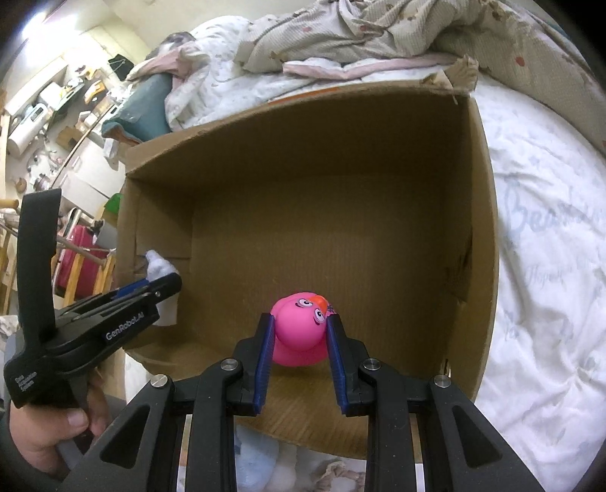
Estimate the distance between the camera and the open cardboard box at pixel (341, 125). Measure in centimeters. Round it. Digits only. Write unknown for anything that's not in the picture.
12
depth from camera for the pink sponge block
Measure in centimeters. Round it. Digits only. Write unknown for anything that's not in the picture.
unknown
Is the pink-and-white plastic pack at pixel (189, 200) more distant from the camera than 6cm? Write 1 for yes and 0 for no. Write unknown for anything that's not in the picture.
unknown
Let me check the distance from the surface at (462, 223) to the surface at (418, 390). Measure in centimeters. Round it. Digits only.
10
